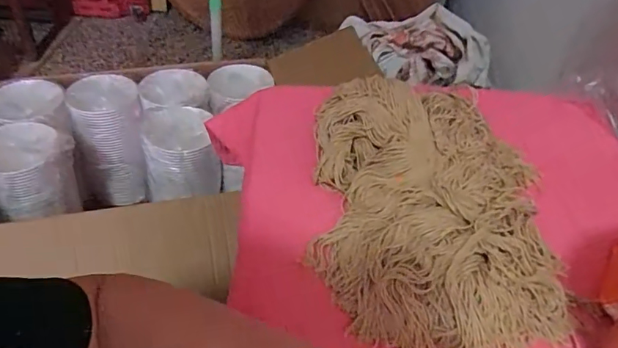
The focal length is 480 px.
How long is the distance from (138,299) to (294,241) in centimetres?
18.0

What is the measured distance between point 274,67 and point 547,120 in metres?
0.725

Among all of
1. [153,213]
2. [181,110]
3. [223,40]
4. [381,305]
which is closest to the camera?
[381,305]

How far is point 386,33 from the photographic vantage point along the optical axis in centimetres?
110.3

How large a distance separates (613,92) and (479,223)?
322 mm

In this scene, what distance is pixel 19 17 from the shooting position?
1843mm

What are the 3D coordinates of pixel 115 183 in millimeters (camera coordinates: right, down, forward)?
(-469, 22, 1132)

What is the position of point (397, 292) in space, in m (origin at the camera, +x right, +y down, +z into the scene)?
(0.072, 0.097, 0.393)

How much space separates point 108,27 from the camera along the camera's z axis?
6.244 feet

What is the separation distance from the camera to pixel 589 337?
1.369 ft

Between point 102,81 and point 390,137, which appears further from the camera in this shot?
point 102,81

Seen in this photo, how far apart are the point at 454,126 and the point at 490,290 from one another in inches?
6.73

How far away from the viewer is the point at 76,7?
6.761 ft

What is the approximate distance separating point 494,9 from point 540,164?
97.5 centimetres

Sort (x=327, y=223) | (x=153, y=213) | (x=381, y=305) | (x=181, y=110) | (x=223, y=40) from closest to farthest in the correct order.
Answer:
(x=381, y=305) → (x=327, y=223) → (x=153, y=213) → (x=181, y=110) → (x=223, y=40)

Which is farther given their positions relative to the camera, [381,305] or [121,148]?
[121,148]

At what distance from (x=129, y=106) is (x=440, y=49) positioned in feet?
2.265

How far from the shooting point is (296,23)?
2.107 metres

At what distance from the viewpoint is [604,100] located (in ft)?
2.025

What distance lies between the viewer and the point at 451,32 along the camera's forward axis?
1045 millimetres

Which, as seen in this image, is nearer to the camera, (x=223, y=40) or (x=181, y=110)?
(x=181, y=110)

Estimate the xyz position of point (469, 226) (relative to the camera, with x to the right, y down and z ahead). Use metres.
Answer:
(0.138, 0.045, 0.421)

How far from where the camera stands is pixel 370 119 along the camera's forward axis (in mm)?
502
